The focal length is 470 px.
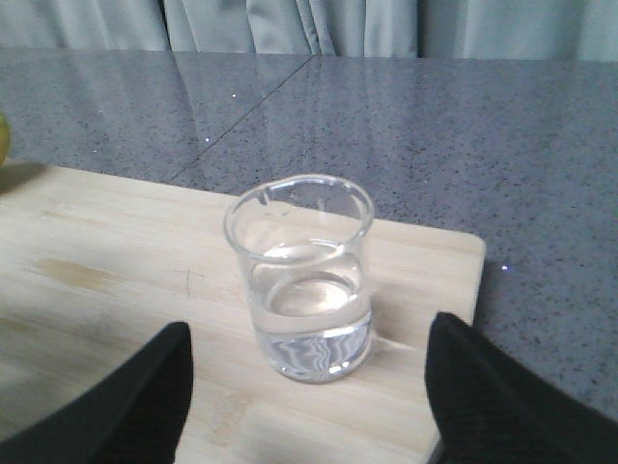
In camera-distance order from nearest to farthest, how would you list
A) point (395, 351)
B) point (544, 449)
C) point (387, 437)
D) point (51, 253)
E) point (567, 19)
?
point (544, 449) < point (387, 437) < point (395, 351) < point (51, 253) < point (567, 19)

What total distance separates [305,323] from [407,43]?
1.454 ft

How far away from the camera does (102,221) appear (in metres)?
0.266

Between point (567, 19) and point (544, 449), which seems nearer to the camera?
point (544, 449)

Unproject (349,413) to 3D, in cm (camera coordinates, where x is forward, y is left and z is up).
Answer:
(15.6, -1.2, -6.3)

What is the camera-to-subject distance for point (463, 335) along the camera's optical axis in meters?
0.100

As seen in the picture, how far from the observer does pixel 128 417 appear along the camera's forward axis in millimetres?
77

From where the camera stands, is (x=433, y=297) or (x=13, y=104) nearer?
(x=433, y=297)

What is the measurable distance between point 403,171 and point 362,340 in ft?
0.582

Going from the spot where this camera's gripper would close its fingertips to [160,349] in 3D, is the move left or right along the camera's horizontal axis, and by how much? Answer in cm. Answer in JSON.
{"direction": "left", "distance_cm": 3.2}

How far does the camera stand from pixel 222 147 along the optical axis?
38.0 centimetres

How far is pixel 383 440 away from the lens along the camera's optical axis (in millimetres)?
148

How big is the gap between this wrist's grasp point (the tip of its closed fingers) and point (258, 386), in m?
0.061

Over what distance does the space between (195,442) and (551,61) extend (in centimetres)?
48.8

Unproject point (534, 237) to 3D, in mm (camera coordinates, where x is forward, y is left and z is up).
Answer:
(253, -118, -8)

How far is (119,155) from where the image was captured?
382 mm

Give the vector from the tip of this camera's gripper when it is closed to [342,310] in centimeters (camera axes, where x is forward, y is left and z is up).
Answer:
(3.8, -0.9, 0.3)

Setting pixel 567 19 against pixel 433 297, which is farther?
pixel 567 19

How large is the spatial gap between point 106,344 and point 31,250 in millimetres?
93

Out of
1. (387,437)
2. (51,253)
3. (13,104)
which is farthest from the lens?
(13,104)

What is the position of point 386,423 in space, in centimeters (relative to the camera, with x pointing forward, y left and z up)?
(15.2, -2.4, -6.5)

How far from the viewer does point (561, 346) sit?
19.4 centimetres

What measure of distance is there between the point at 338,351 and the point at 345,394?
15 mm

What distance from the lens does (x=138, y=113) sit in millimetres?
458

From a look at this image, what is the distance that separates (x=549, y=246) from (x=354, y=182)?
0.407ft

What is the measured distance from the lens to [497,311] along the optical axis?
212 millimetres

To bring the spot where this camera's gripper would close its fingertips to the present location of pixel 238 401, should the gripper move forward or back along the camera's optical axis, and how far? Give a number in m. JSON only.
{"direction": "forward", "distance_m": 0.046}
